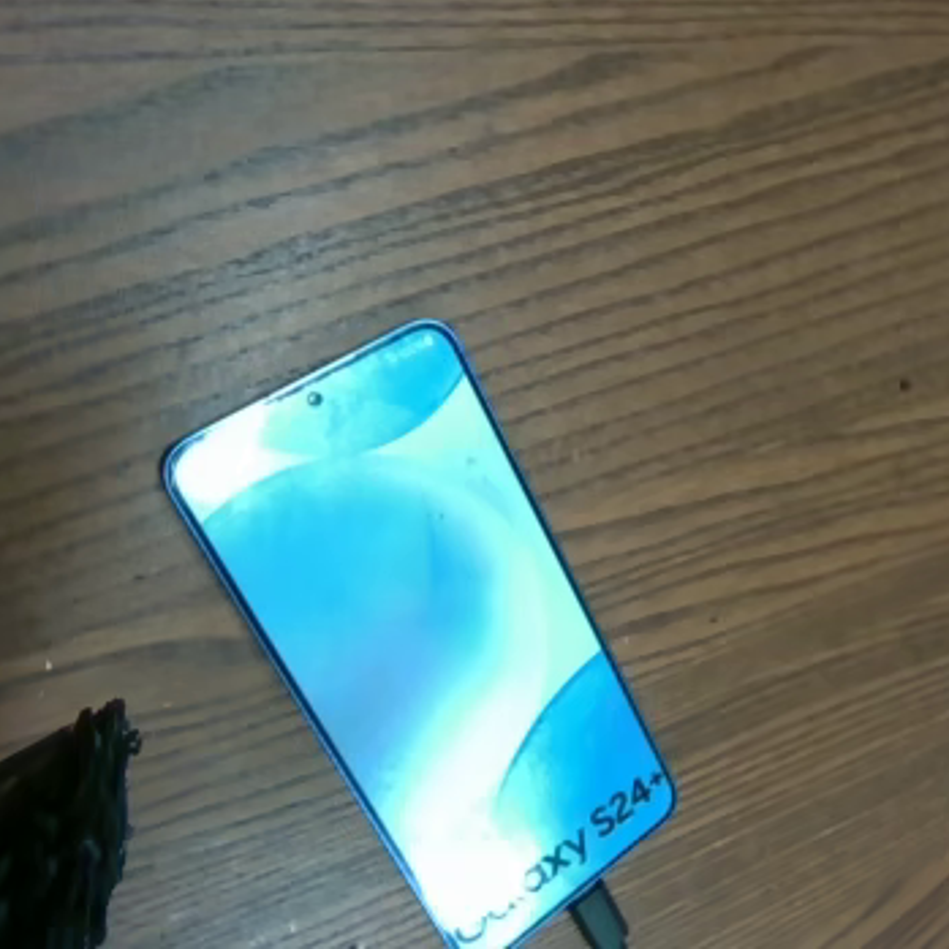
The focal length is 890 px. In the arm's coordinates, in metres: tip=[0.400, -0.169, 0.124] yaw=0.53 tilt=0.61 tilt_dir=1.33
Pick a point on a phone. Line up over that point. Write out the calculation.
Phone: pixel (349, 488)
Going straight down, the gripper lands at: (313, 588)
Offset right in the picture ~ 0.009 m
Offset up in the picture ~ 0.023 m
Picture right, in the arm's axes = (cos(yaw), sin(yaw)) = (cos(0.53), sin(0.53)) = (0.863, 0.506)
Picture up, in the arm's axes = (-sin(yaw), cos(yaw)) = (-0.506, 0.863)
Move = offset right * picture right + offset up * picture up = 0.009 * (0.863, 0.506) + 0.023 * (-0.506, 0.863) = (-0.004, 0.024) m
New position = tip + move = (0.400, -0.169) + (-0.004, 0.024) = (0.396, -0.145) m
Length of the move = sqrt((-0.004)**2 + 0.024**2) = 0.024 m
Lined up before the move (within 0.02 m)? 0.024 >= 0.02, so no
